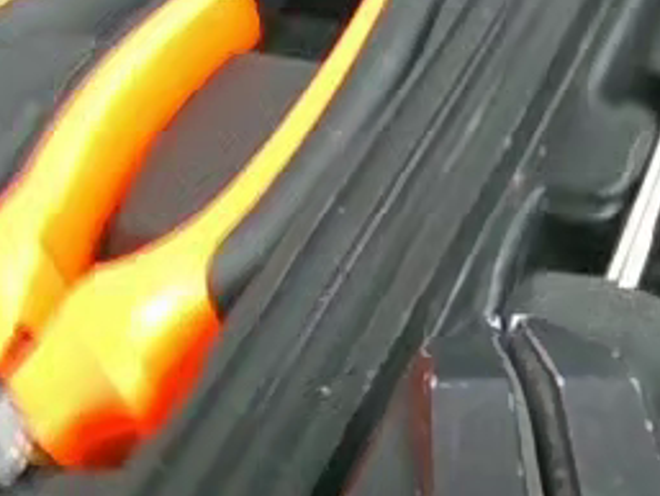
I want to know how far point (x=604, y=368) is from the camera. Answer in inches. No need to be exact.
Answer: ~3 in.
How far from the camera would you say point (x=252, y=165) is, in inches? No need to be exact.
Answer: ~6 in.
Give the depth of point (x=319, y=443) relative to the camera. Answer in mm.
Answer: ~102 mm.
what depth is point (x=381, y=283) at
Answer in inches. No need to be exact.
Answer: ~5 in.
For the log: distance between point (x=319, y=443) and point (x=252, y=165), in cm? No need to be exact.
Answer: ~5 cm.
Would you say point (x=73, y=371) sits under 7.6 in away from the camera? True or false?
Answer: True.
